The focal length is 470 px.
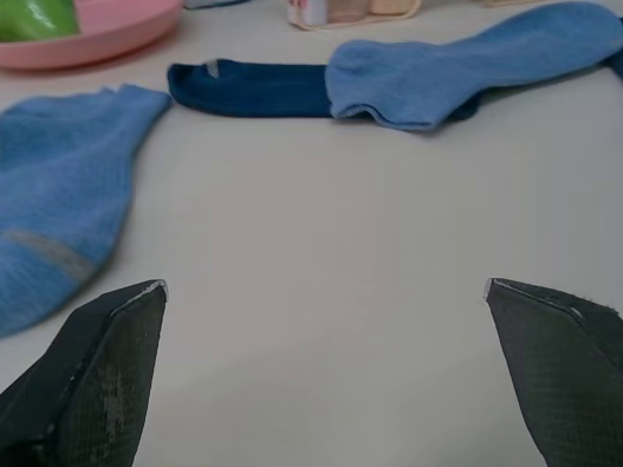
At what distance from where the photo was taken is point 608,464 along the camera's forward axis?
0.066 metres

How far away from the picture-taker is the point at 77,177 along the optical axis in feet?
0.743

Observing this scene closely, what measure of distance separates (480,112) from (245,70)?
6.22 inches

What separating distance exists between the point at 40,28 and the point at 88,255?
0.844ft

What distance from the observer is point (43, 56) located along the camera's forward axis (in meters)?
0.335

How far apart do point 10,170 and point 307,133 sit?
0.529 feet

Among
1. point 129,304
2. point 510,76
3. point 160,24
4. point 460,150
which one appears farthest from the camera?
point 160,24

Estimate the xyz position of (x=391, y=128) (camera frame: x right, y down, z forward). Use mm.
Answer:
(44, -58, 260)

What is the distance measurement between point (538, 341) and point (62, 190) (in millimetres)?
212

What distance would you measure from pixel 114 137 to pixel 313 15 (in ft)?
0.759

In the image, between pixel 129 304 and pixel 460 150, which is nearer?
pixel 129 304

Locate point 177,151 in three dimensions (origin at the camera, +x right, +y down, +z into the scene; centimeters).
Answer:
(-7.3, -4.5, 25.3)

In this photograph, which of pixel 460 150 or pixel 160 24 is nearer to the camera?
pixel 460 150

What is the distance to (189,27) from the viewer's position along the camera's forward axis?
0.448m

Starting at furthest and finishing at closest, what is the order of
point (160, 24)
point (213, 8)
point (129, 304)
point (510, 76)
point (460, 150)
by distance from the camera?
point (213, 8) → point (160, 24) → point (510, 76) → point (460, 150) → point (129, 304)

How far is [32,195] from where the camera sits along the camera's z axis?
0.215 m

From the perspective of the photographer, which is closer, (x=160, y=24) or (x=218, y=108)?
(x=218, y=108)

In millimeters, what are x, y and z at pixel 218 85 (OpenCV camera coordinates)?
(-62, -97, 307)

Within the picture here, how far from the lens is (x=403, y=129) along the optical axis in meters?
0.258

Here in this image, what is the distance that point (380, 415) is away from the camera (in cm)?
12.1

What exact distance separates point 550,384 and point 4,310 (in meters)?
0.165

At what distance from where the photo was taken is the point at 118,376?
7.0cm

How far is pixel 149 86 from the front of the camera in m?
0.333
